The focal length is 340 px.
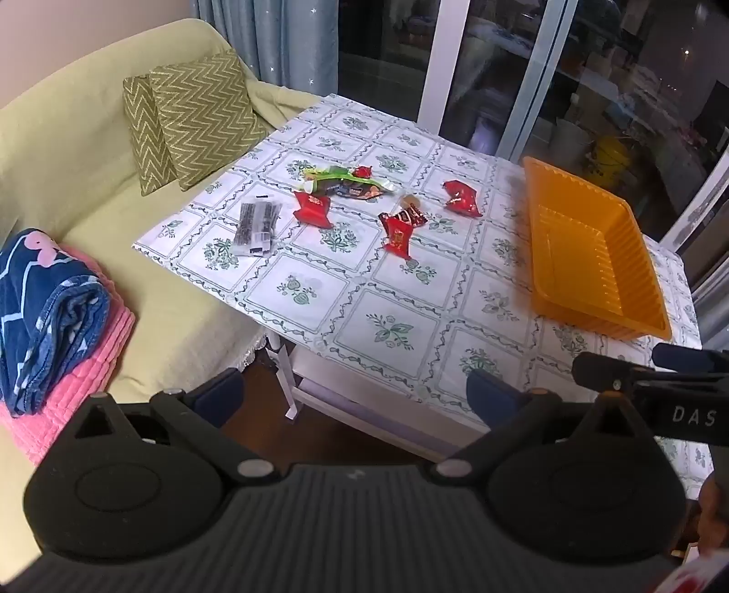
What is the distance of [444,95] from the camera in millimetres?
1060

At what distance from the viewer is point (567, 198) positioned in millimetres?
462

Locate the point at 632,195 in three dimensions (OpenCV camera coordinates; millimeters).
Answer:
(2028, -684, 1808)

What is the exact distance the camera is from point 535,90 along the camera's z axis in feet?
2.978

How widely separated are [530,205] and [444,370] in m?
0.237

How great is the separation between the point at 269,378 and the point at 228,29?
1.300m

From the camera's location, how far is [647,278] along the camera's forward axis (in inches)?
13.57

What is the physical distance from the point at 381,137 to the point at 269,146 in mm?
191

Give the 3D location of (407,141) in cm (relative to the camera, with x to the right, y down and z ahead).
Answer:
(8.8, -25.3, 54.5)

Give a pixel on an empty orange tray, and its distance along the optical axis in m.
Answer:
[547,183], 0.458 m

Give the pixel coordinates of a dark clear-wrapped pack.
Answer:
[256, 225]

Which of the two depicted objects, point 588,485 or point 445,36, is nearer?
point 588,485

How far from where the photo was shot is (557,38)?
0.722m

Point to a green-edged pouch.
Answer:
[346,183]

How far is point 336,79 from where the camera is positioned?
3.588 feet

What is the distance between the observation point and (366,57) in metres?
1.288

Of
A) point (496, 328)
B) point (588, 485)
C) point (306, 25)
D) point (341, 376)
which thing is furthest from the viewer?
point (306, 25)

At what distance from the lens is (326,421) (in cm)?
100.3

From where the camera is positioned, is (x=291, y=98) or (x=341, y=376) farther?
(x=291, y=98)

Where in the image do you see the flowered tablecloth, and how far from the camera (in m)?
(387, 329), 0.335 m

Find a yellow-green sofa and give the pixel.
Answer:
(69, 151)

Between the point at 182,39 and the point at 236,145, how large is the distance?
0.468 m
